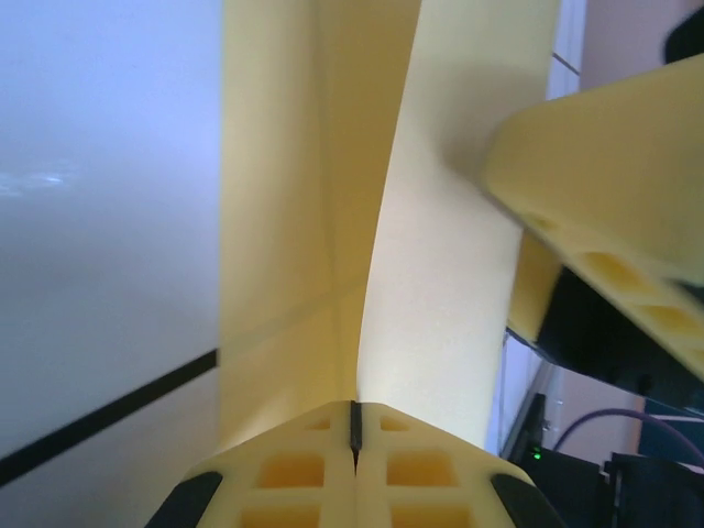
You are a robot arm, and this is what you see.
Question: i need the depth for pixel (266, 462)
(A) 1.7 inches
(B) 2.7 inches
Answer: B

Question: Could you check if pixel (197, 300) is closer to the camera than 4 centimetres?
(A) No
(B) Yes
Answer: A

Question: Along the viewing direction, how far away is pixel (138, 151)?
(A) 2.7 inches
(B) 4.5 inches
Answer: A

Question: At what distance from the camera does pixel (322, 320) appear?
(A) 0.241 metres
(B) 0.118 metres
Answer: B

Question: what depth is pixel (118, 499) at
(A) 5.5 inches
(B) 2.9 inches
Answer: B

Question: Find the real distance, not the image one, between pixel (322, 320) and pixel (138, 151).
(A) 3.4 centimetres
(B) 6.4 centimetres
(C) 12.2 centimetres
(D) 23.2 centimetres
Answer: B

